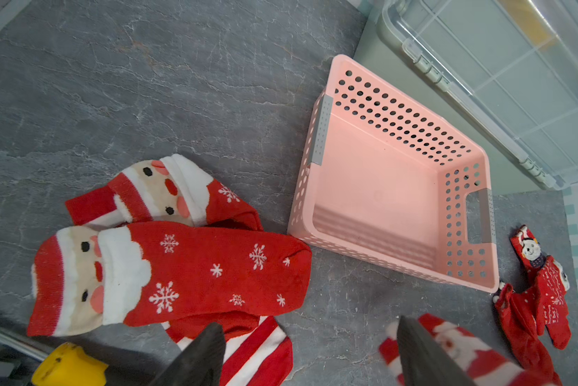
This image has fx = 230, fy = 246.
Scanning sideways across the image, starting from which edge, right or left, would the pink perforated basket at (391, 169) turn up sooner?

right

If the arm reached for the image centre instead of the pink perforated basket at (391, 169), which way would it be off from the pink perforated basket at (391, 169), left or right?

left

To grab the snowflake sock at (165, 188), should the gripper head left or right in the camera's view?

left

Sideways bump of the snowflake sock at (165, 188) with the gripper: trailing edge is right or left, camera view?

right

